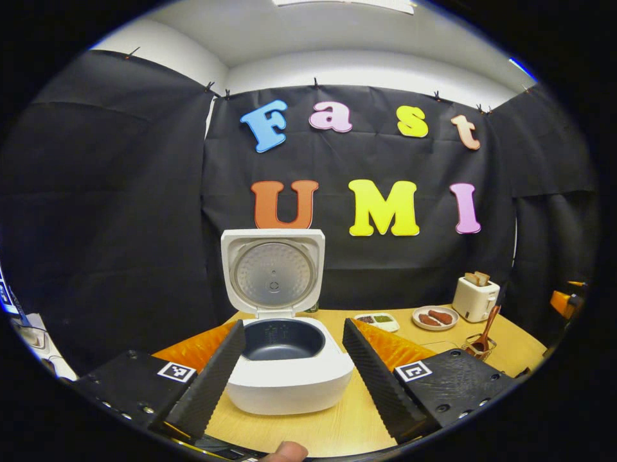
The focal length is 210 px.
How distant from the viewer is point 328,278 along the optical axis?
2.916ft

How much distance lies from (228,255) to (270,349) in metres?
0.286

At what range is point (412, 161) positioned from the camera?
2.829ft

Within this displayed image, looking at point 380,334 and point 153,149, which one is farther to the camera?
point 153,149

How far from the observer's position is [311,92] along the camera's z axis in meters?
0.894

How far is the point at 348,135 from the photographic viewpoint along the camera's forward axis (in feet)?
2.904

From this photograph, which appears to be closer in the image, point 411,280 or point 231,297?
point 231,297

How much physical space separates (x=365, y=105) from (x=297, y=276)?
40.72 inches

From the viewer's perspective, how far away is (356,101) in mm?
880

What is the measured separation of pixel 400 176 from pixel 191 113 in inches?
43.59

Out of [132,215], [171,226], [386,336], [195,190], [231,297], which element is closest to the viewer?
[386,336]

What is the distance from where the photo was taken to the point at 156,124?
58.5cm

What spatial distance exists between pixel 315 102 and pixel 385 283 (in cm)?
110.6

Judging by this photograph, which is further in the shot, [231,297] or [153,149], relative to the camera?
[153,149]

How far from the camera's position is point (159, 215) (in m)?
0.674

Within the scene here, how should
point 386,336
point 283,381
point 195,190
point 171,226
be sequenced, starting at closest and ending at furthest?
point 386,336 < point 283,381 < point 171,226 < point 195,190

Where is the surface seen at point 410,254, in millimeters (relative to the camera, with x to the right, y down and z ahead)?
(471, 121, 859)

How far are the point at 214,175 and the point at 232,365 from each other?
1.004 m

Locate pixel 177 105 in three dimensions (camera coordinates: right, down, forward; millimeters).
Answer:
(-630, -703, 655)

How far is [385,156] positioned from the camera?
867 millimetres

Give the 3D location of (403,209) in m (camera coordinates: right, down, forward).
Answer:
(0.437, -0.113, 0.869)

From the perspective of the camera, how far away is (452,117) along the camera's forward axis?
0.792 metres

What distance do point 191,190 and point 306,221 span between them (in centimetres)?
56.2
